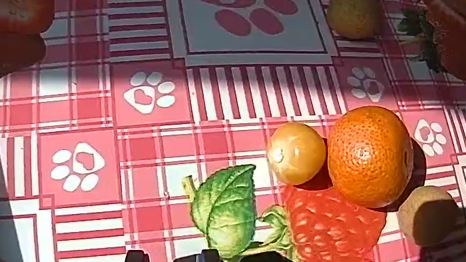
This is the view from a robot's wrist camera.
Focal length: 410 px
[request] If the wrist camera were rolled a full turn about its viewing axis before the shot, which side of the orange at (369, 157) would the pale yellow tomato at (295, 153) appear on, right or left?
[reply] left
[request] After rotating this photo by 180 degrees, is the brown round fruit at (428, 215) to the left or right of the pale yellow tomato at (295, 153)?
[reply] left
